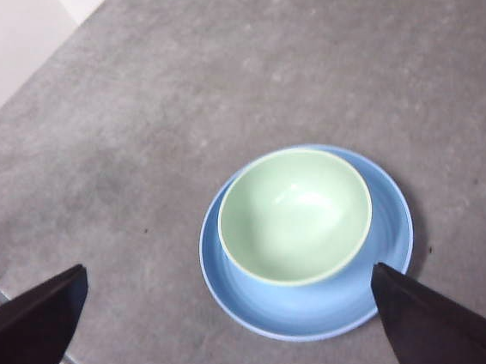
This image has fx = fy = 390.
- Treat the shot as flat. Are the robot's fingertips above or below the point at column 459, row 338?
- above
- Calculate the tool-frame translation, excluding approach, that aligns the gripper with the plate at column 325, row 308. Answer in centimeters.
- 8.4 centimeters to the right and 15.4 centimeters down
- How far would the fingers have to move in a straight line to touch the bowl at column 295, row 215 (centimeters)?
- approx. 28.4 centimeters
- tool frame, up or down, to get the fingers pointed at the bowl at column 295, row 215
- down
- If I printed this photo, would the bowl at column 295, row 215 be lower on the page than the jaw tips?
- no
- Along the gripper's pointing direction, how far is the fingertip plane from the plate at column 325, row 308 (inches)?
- approx. 6.8 inches
